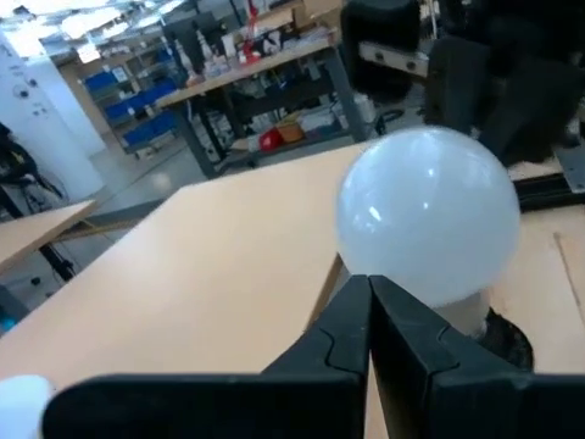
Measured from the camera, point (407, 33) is 21 cm away.
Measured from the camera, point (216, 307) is 66 cm away.
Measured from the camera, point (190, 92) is 246 cm away.
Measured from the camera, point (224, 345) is 56 cm away.
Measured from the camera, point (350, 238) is 11 cm away.
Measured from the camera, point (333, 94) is 262 cm away.
